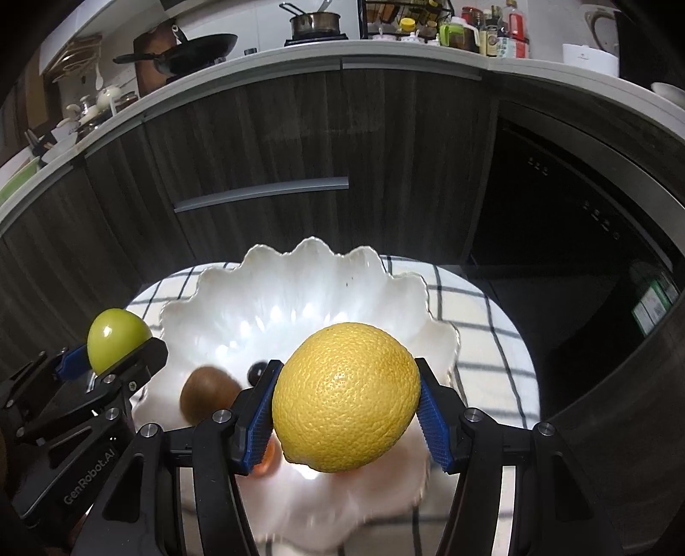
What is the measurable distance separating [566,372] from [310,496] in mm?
524

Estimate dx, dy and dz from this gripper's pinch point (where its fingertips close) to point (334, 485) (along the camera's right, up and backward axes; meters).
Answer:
(-0.011, -0.115, -0.042)

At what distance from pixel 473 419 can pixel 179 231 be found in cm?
99.0

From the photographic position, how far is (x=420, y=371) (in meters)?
0.103

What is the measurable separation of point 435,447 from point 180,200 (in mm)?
921

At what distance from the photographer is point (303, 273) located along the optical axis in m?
0.290

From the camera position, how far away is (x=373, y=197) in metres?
0.731

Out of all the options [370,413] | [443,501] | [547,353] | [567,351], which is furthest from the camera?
[547,353]

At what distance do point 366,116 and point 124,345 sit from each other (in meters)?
0.674

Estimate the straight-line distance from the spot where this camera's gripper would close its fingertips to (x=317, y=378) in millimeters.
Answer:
46

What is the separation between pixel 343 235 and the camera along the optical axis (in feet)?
2.708

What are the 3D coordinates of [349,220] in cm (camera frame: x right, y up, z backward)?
(0.8, 22.8, -78.6)

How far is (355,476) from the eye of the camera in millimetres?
175

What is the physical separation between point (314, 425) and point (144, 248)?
112.3 centimetres

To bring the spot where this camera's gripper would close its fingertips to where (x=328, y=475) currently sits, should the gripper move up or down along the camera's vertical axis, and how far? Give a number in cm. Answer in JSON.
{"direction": "down", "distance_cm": 11.1}

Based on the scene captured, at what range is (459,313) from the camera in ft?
0.958

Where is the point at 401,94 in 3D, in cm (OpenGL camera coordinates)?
(13.5, 49.3, -50.1)

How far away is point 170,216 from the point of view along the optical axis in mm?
737

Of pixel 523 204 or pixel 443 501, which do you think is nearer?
pixel 443 501

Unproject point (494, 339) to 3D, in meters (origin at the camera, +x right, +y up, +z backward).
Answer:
(0.167, -0.050, -0.264)

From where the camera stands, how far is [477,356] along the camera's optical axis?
25.2 cm

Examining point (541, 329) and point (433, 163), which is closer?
point (541, 329)

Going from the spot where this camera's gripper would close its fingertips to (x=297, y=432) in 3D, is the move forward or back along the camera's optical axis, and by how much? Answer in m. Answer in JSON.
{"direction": "back", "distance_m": 0.051}

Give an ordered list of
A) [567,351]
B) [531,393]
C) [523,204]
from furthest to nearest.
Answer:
1. [523,204]
2. [567,351]
3. [531,393]

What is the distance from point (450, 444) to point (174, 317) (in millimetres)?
273

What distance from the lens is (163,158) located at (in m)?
0.581

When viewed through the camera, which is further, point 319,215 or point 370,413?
point 319,215
